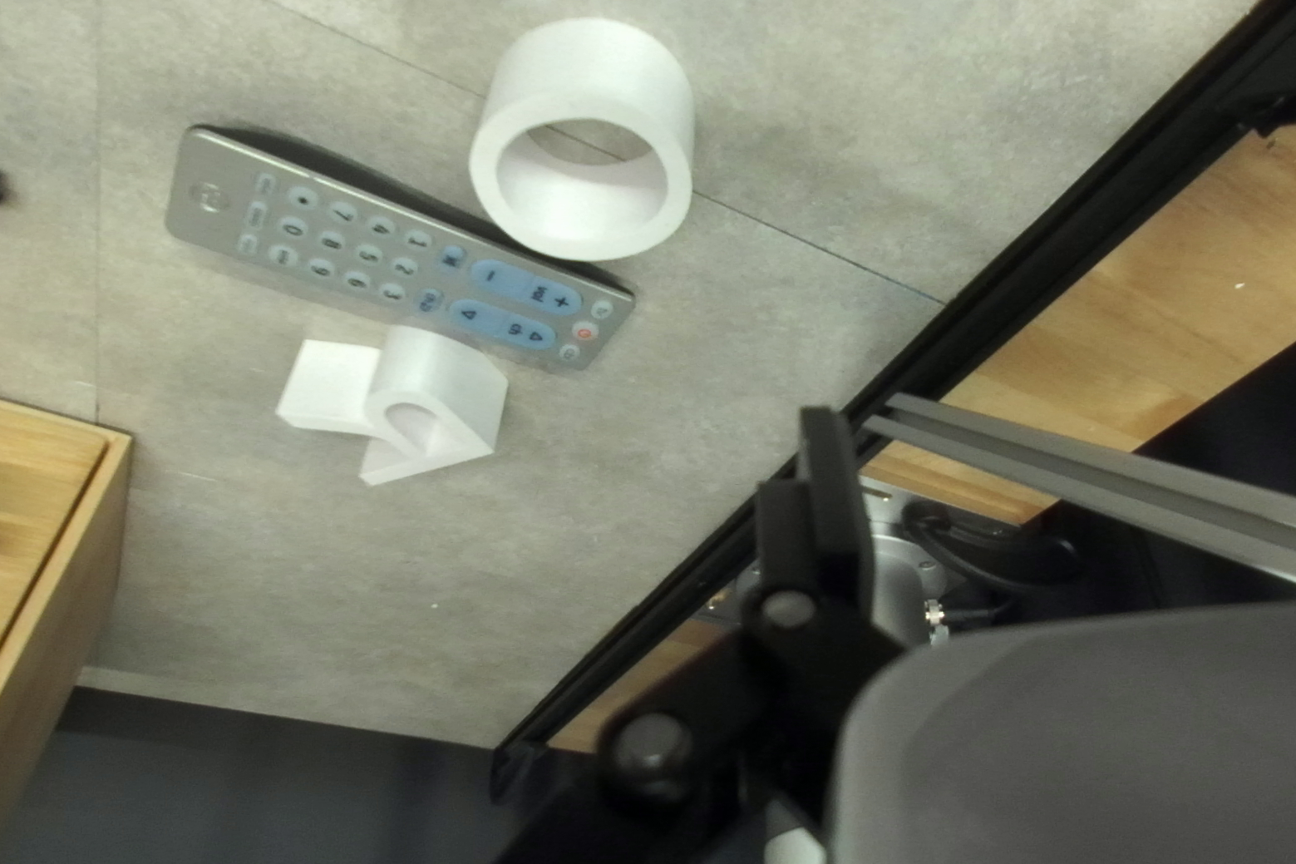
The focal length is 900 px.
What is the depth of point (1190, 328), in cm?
38.8
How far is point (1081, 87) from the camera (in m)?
0.294
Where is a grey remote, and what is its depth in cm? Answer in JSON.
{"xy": [278, 204], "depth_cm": 28.9}
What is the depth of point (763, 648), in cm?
10.7
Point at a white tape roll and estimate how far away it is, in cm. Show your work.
Pixel: (588, 70)
Endpoints: (577, 259), (586, 18)
Size in the image = √((586 - 577)² + (259 - 18)²) = 241 px
Real size ≈ 7.2 cm
Distance = focal length · real size / size in the image = 900 · 7.2 / 241 = 26.9 cm
